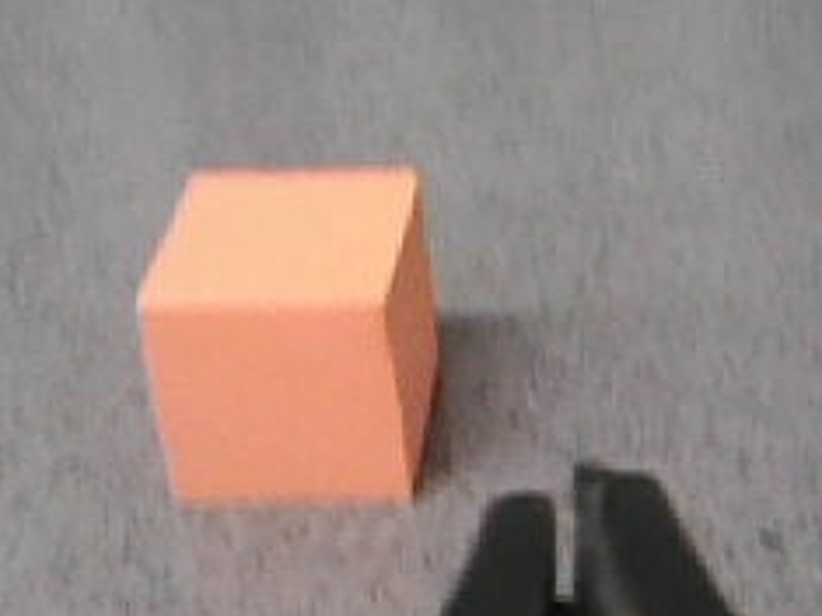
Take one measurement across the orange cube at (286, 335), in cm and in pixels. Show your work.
Real size: about 8.3 cm
Endpoints: (286, 173), (286, 498)
Size in the image = 498 - 173 = 325 px
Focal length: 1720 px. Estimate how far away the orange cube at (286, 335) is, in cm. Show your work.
Distance = focal length * real size / size in the image = 1720 * 8.3 / 325 = 43.9 cm
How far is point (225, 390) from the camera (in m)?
0.41
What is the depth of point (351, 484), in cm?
42.8
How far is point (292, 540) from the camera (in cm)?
42.2
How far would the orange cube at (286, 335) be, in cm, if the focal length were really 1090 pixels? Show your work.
Distance = focal length * real size / size in the image = 1090 * 8.3 / 325 = 27.8 cm
